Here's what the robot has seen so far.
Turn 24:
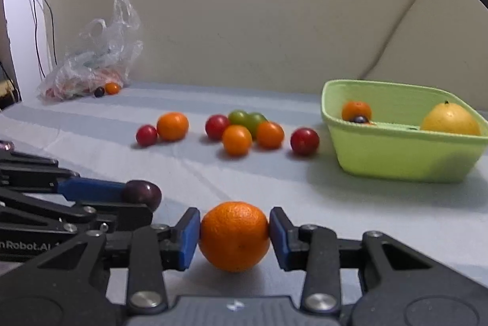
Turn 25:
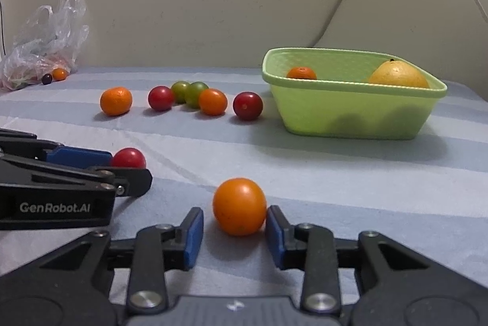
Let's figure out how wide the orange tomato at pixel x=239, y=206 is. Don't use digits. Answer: Three centimetres.
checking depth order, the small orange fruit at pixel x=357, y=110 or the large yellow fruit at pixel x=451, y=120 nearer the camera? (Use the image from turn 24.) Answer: The large yellow fruit.
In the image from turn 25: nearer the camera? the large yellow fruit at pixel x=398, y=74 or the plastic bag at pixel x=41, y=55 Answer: The large yellow fruit.
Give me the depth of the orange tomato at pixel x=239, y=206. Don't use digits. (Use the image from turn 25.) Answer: Fourteen centimetres.
